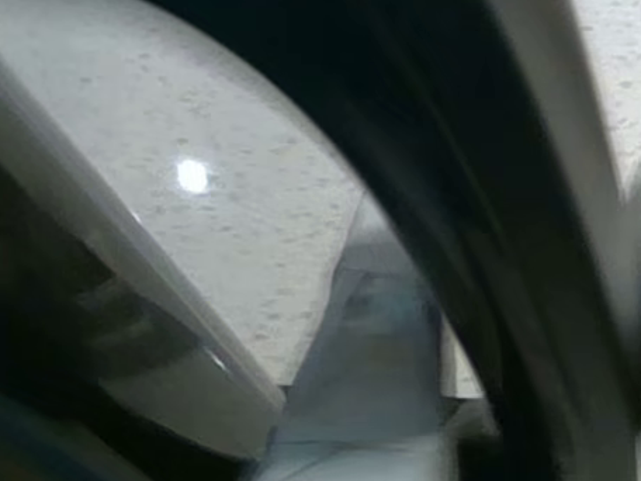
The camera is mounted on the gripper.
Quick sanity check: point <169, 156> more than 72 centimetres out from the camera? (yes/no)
No
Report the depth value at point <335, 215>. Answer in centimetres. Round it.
29
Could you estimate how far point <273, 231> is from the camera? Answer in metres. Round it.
0.30
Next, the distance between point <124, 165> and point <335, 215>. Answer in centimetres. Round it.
8
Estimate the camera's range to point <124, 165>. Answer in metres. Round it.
0.33
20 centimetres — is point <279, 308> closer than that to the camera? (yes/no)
No
